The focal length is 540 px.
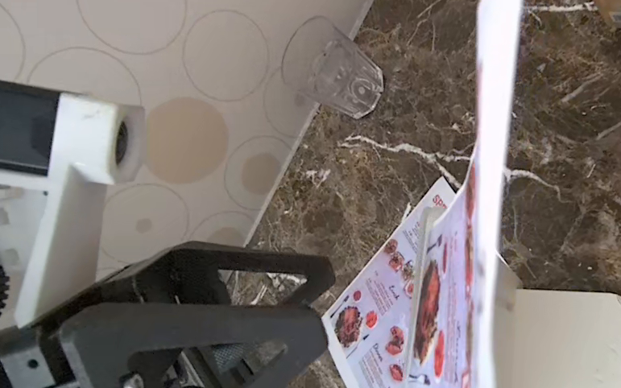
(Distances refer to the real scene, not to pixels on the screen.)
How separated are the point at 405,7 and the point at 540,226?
1.098 ft

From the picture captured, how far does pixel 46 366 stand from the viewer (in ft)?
0.705

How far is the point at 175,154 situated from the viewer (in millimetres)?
756

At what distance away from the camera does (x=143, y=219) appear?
2.522 ft

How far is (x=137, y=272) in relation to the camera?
0.268m

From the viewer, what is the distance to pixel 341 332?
587 millimetres

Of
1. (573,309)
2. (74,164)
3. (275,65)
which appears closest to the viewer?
(74,164)

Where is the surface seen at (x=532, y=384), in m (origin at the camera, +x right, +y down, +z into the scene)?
(0.170, 0.139, 0.386)

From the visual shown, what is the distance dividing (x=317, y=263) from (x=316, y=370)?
327mm

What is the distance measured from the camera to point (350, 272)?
0.604 metres

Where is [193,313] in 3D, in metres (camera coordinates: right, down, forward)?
(-0.038, 0.040, 0.209)

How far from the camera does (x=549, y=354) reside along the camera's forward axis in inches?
15.05

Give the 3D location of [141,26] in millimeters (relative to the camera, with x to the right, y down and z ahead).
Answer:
(-171, -169, 686)

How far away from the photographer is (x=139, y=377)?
20.5 cm

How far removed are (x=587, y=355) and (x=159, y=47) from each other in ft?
1.845

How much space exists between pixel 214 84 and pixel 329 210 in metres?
0.215

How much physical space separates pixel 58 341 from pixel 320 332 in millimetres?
89

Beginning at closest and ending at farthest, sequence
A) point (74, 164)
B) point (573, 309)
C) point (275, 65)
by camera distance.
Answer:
point (74, 164) → point (573, 309) → point (275, 65)

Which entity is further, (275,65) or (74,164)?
(275,65)

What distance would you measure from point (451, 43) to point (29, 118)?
447 millimetres

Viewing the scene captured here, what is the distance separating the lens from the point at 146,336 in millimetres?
204
